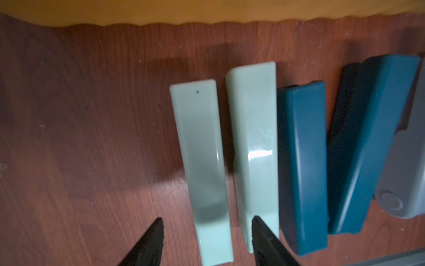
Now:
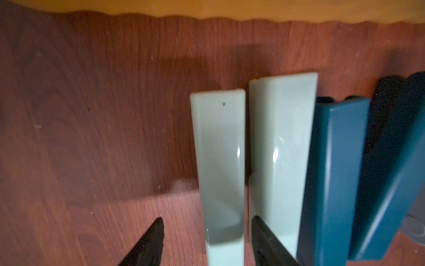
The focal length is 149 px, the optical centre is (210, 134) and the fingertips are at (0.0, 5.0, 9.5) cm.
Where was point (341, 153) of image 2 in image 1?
[307, 130]
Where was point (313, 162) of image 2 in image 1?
[284, 140]
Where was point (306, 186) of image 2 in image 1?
[279, 163]
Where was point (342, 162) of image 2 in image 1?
[309, 139]
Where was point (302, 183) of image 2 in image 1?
[275, 161]
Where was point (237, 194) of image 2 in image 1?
[218, 175]
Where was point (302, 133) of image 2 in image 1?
[269, 115]
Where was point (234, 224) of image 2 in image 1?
[218, 202]
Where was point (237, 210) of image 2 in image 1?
[219, 190]
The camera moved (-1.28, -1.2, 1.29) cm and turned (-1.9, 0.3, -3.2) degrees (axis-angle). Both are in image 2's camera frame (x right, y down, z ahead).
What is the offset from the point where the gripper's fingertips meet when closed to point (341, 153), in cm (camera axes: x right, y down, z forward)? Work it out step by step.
Same point in image 1: (307, 130)
Lens distortion: small
With the camera's turn undone = (307, 130) rotated by (1.9, -0.3, 3.2) degrees = (306, 130)
Disparity in x = 306 - 341 = -35 px
Pixels from centre = 306 - 210 = 96 px
Depth = (focal length · move right - pixels from centre · move ahead) / disparity = (149 · (-1.28) - 96 · 1.29) / (-35) = (-190.72 - 123.84) / (-35) = -314.56 / (-35) = 9.0 cm
Right of the camera = (x - centre x) · depth / focal length = (341 - 210) · 9.0 / 149 = 7.9 cm
Down from the camera = (y - centre y) · depth / focal length = (153 - 134) · 9.0 / 149 = 1.1 cm
From the fingertips = (right, down, depth) - fingertips = (7.9, 1.1, 9.0) - (0.0, 5.0, 9.5) = (7.9, -3.9, -0.5) cm
Between the fingers? no
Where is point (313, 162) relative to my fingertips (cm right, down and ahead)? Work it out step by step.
Same point in image 1: (284, 140)
Lens distortion: small
With the camera's turn undone = (284, 140) rotated by (1.9, -0.3, 3.2) degrees = (283, 139)
Disparity in x = 283 - 313 = -30 px
Pixels from centre = 283 - 210 = 73 px
Depth = (focal length · move right - pixels from centre · move ahead) / disparity = (149 · (-1.28) - 73 · 1.29) / (-30) = (-190.72 - 94.17) / (-30) = -284.89 / (-30) = 9.5 cm
Right of the camera = (x - centre x) · depth / focal length = (313 - 210) · 9.5 / 149 = 6.6 cm
Down from the camera = (y - centre y) · depth / focal length = (162 - 134) · 9.5 / 149 = 1.8 cm
From the fingertips = (right, down, depth) - fingertips = (6.6, 1.8, 9.5) - (0.0, 5.0, 9.5) = (6.6, -3.2, 0.0) cm
Between the fingers? no
